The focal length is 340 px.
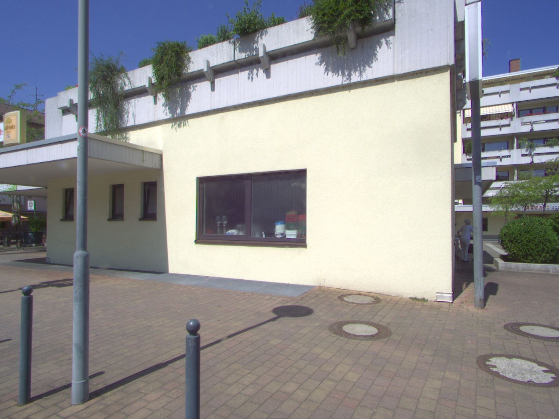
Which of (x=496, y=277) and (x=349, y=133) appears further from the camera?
(x=496, y=277)

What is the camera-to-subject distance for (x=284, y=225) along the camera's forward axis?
756 centimetres

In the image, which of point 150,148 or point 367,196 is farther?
point 150,148

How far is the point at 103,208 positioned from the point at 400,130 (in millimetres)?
8399

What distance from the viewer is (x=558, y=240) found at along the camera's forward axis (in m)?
10.1

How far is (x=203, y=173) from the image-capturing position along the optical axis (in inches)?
329

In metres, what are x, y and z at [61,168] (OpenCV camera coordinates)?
(-5.88, -1.05, 9.21)

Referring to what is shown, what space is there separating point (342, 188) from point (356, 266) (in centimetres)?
148

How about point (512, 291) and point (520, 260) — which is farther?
point (520, 260)

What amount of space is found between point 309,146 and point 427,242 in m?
2.88

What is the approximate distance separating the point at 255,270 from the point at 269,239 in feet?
2.43

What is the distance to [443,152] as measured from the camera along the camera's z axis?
234 inches

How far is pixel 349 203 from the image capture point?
6.65 metres

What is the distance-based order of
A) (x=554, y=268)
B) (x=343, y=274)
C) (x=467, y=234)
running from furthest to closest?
(x=467, y=234)
(x=554, y=268)
(x=343, y=274)

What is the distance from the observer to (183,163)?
8674 mm

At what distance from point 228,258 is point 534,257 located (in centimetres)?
895

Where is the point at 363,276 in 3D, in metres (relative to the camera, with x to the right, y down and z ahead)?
(1.57, 1.21, 6.44)

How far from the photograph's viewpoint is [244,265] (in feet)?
25.2

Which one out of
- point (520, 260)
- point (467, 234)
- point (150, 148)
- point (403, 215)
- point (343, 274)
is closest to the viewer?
point (403, 215)

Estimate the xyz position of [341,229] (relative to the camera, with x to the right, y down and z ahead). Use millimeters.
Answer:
(1204, 382, 6714)

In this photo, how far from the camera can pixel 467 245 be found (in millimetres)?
12712

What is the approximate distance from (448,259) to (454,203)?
3.02ft

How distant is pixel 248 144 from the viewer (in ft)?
25.5
